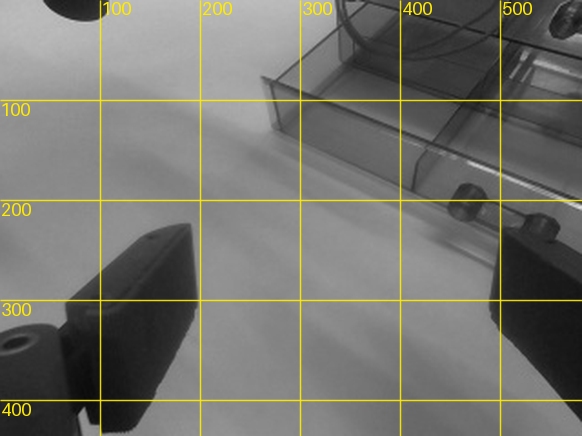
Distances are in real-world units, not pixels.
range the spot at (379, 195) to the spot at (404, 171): 16 mm.
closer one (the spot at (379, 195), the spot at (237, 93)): The spot at (379, 195).
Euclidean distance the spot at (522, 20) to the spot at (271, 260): 140 mm.
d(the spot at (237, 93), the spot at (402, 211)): 117 mm.
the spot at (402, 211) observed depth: 164 mm.
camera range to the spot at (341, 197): 171 mm.
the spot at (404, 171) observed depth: 161 mm.
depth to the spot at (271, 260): 156 mm.
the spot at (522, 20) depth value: 155 mm.
